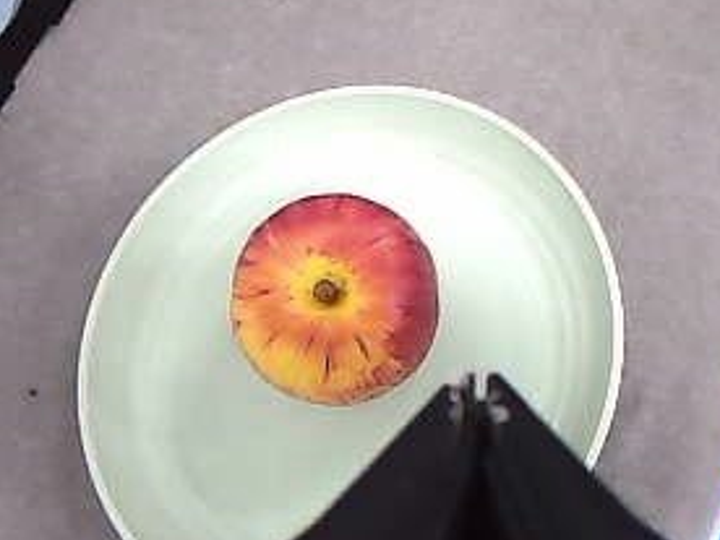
In camera coordinates, the surface at (196, 110) has a depth of 20.0 inches.
Along the camera's viewing axis, the surface at (142, 63) is 20.6 inches out.
Along the camera's viewing axis, the surface at (84, 363) is 18.0 inches out.
Looking at the surface at (640, 314) and the surface at (369, 35), what sits nearer the lens is the surface at (640, 314).
